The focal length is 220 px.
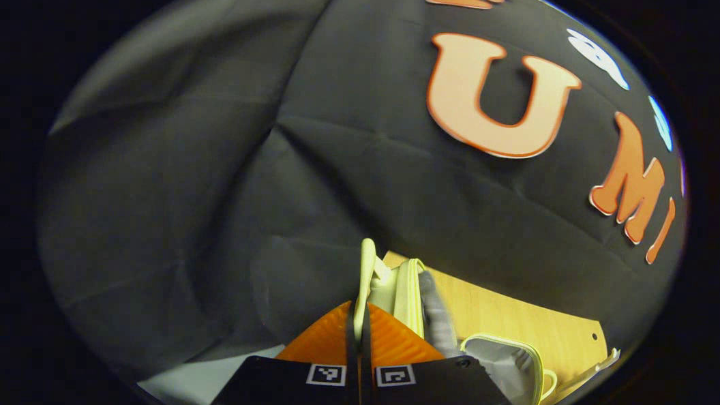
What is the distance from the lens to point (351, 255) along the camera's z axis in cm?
63.8

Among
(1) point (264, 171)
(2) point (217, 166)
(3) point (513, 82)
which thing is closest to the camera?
(3) point (513, 82)

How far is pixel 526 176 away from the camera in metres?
0.410

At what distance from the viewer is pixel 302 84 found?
505 mm

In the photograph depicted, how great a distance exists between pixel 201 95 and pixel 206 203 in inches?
12.03

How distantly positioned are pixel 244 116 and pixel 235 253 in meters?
0.440

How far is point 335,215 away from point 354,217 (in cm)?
5.6

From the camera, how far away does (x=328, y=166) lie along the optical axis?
572 mm

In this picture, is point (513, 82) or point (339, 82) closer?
point (513, 82)

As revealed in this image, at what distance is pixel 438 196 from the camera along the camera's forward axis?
530 millimetres

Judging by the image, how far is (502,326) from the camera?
372mm

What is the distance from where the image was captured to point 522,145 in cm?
38.0

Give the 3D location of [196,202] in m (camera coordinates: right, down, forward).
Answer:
(-0.404, -0.006, 0.429)

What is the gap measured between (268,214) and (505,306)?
74.4 cm

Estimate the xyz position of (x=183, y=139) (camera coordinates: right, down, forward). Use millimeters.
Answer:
(-391, -168, 348)

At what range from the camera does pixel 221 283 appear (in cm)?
53.6

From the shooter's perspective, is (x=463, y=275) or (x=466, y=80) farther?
(x=463, y=275)

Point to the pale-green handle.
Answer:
(367, 264)
